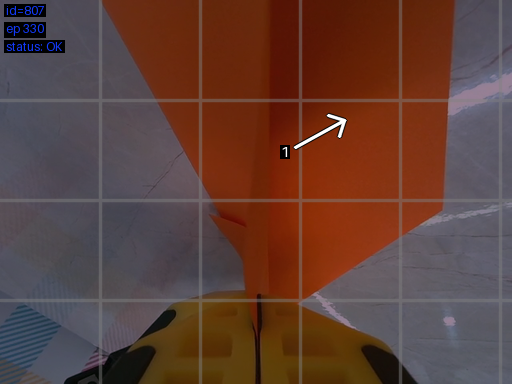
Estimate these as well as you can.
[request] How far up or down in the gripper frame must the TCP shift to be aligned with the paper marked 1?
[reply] 4.9 centimetres up
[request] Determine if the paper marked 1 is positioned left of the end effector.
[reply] nope
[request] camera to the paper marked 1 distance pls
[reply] 9.8 centimetres
